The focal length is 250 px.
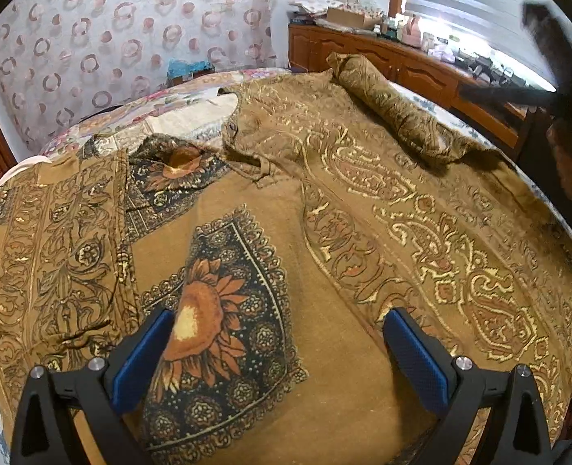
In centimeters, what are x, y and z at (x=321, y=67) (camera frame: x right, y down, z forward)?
(27.8, -125.3, 159.4)

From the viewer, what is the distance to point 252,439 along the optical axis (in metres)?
0.067

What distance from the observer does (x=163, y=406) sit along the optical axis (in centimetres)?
6.0

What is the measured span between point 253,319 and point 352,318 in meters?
0.049

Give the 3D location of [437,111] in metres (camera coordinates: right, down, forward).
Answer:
(0.232, -0.187, 0.300)

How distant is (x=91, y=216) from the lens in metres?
0.142

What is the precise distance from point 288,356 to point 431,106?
405 millimetres

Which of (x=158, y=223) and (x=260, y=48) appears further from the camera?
(x=260, y=48)

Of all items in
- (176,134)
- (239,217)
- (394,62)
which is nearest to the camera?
(239,217)

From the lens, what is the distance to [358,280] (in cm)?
12.6

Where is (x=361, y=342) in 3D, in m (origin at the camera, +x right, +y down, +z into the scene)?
(0.033, 0.048, 0.098)

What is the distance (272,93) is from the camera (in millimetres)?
269

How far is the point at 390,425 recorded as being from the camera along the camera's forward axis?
0.242ft

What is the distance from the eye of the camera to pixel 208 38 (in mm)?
1395

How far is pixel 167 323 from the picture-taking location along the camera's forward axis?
89mm

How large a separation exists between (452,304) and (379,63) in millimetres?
1547

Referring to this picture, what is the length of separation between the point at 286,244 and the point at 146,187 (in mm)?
123

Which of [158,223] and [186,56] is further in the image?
[186,56]

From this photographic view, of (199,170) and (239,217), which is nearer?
(239,217)

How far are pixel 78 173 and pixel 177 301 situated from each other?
0.182m

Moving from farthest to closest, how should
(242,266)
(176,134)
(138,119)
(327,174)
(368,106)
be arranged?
(138,119)
(368,106)
(176,134)
(327,174)
(242,266)

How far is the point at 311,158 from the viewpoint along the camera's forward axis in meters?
0.178

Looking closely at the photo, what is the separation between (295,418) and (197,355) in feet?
0.147
